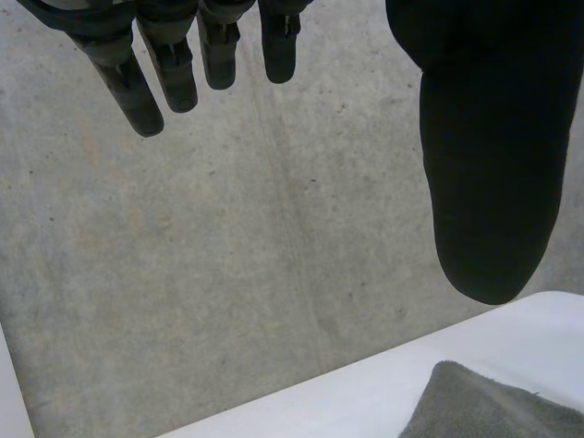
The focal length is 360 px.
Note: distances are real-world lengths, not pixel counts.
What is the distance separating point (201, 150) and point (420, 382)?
63.8 cm

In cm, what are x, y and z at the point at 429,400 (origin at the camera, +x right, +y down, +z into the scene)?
(19.2, 25.4, 50.0)

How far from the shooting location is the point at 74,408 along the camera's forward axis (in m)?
0.686

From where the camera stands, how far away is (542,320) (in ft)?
2.755

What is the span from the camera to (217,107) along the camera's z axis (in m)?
0.755

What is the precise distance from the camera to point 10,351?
66.0 cm

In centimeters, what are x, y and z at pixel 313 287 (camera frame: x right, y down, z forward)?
(4.8, 15.3, 80.6)

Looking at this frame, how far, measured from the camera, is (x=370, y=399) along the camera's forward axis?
0.683 m

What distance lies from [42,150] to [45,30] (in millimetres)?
223

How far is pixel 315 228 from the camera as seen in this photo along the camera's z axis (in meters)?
0.808

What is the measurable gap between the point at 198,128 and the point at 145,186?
157mm

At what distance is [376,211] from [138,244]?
521 mm

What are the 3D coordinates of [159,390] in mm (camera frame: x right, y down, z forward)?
(-268, 346, 725)

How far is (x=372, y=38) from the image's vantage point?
2.765 feet

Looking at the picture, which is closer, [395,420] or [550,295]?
[395,420]

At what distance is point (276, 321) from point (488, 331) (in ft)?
1.624

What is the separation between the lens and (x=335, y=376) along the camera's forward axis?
78.6 centimetres

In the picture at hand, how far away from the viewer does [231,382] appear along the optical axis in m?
0.761

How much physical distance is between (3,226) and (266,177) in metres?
0.499

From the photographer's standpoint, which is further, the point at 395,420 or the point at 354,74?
the point at 354,74
